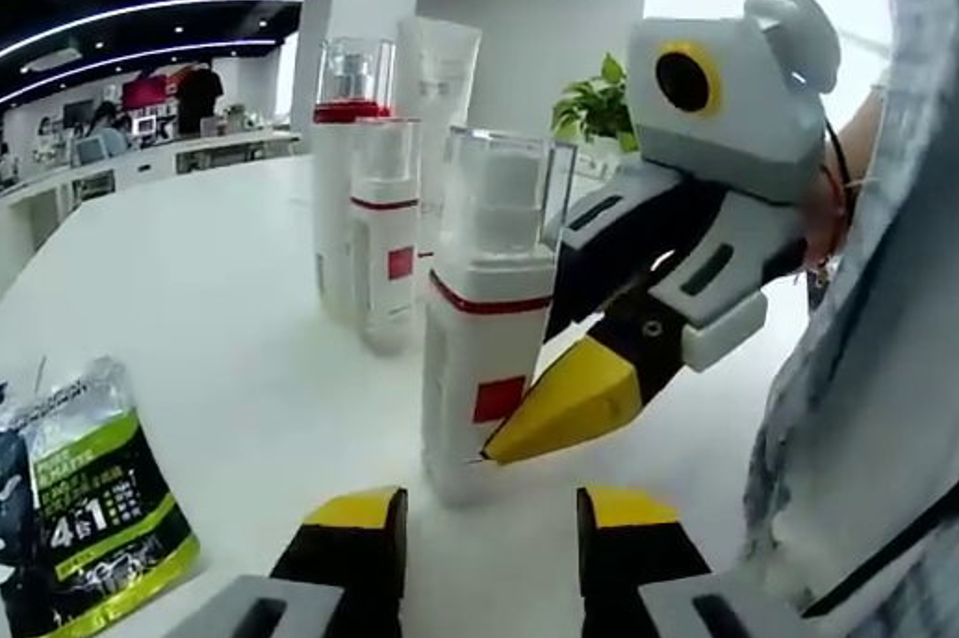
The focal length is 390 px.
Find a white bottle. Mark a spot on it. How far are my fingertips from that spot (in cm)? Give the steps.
Where the fingertips would meet: at (477, 460), depth ≈ 12.4 cm
White bottle: at (383, 197), depth ≈ 17.0 cm
Forward = object depth - fingertip depth = 17.0 - 12.4 = 4.6 cm
Right of the fingertips ≈ -4.4 cm
Down from the fingertips ≈ -10.2 cm
Total distance = √(forward² + right² + down²) = √(4.6² + (-4.4)² + (-10.2)²) = 12.0 cm
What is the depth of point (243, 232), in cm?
35.4
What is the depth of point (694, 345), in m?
0.095
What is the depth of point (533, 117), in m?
2.653
